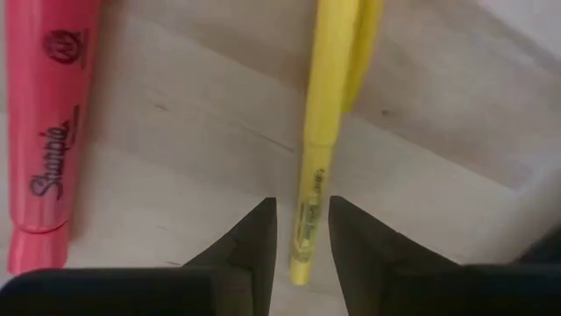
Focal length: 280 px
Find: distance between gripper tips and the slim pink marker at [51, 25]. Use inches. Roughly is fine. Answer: approx 4 in
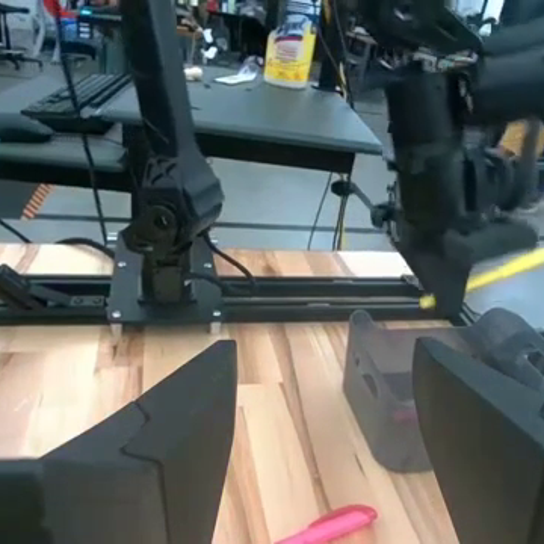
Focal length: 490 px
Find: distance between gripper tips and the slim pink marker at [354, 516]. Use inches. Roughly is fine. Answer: approx 12 in
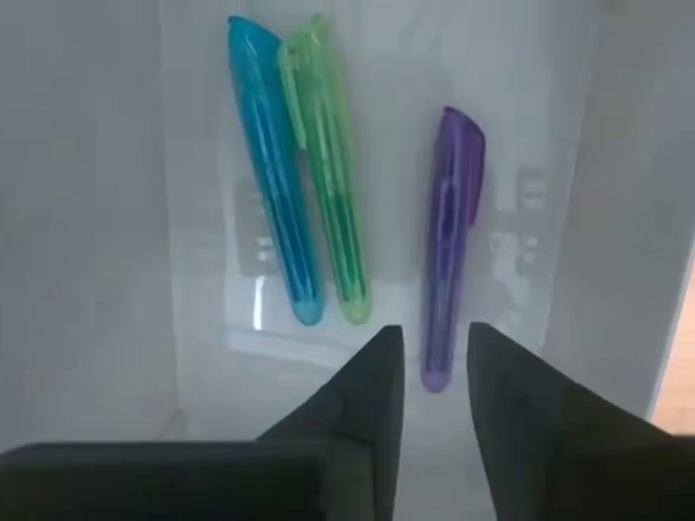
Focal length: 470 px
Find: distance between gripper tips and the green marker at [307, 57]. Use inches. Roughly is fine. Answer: approx 3 in
